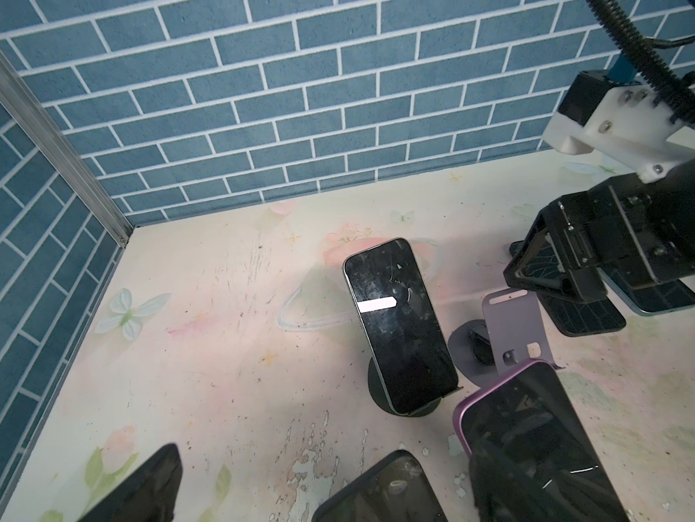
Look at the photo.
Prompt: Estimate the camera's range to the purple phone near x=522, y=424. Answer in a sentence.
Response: Its depth is about 0.177 m.

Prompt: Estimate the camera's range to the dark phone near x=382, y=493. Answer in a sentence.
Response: Its depth is about 0.159 m.

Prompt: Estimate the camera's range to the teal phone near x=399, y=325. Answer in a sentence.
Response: Its depth is about 0.279 m.

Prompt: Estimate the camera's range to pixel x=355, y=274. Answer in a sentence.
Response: Its depth is about 0.278 m.

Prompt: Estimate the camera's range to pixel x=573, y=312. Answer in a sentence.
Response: Its depth is about 0.383 m.

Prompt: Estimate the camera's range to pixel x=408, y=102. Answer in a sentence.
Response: Its depth is about 0.566 m.

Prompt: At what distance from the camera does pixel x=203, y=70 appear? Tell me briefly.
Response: About 0.473 m from the camera.

